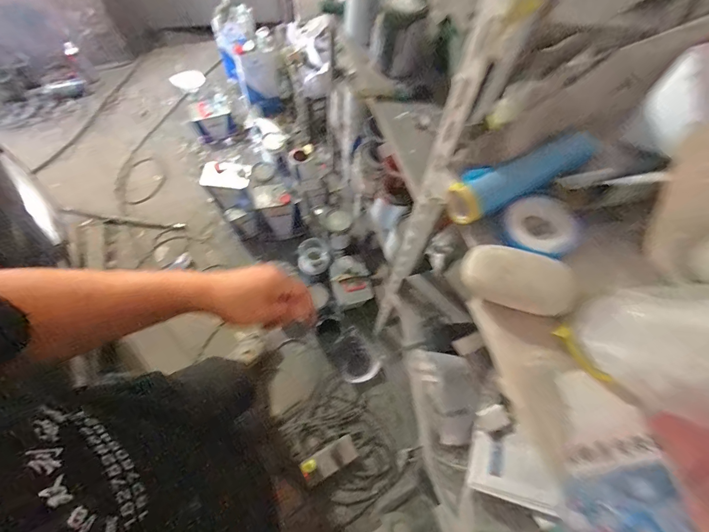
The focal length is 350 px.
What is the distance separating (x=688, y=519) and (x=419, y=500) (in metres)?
1.115

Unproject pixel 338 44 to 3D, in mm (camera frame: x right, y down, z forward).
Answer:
(-42, -585, 930)

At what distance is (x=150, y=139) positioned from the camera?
5.591ft

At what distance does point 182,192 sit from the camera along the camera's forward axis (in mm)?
1591

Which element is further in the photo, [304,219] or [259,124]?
[259,124]

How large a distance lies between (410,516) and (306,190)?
1.266 metres

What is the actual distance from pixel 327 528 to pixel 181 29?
2.580 m

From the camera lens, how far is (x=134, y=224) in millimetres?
1538

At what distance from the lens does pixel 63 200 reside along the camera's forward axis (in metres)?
1.573

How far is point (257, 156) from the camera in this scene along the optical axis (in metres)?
1.722

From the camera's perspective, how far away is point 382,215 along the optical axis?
998mm

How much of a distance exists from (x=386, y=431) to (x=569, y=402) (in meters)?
1.061

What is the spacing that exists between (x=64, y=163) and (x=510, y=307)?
2.088 meters

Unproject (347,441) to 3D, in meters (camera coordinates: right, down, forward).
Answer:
(-0.025, 0.612, 1.230)

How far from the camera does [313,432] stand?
1234mm

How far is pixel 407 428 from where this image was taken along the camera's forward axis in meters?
1.232

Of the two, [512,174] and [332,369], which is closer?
[512,174]

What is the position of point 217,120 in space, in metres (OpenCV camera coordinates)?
(-0.654, -0.694, 1.679)

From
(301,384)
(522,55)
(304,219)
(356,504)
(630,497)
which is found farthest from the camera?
(304,219)

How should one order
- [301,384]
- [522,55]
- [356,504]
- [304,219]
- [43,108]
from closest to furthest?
[522,55], [356,504], [301,384], [304,219], [43,108]

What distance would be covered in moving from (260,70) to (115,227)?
3.248 feet

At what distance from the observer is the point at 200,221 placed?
1561 millimetres

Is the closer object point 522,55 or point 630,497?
point 630,497
